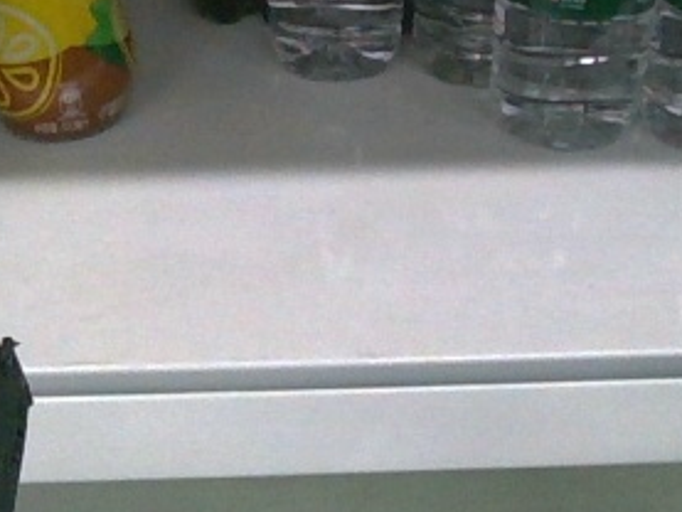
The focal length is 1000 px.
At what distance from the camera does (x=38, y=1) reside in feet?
1.233

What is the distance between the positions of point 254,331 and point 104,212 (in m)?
0.091

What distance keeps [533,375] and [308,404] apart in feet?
0.232

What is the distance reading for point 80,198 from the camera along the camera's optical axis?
0.384 meters

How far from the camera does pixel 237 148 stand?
41.5 centimetres

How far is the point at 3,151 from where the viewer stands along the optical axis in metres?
0.411

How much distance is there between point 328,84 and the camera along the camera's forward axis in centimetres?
46.2

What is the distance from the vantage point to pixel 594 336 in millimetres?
320

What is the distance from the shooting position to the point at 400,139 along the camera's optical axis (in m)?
0.421

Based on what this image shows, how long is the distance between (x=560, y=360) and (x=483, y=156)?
0.398 ft

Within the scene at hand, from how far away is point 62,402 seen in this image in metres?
0.300

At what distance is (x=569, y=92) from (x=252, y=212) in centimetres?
13.6

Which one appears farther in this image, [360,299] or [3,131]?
[3,131]

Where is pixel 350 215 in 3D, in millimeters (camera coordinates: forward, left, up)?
(376, -4, 16)

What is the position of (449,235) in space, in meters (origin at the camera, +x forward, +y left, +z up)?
(0.365, -0.040, 0.008)

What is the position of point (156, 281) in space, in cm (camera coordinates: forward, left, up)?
(34.3, 6.3, -0.9)

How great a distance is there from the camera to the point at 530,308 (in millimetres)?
332

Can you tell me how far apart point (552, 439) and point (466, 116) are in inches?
6.75

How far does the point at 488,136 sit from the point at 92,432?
21.0 centimetres
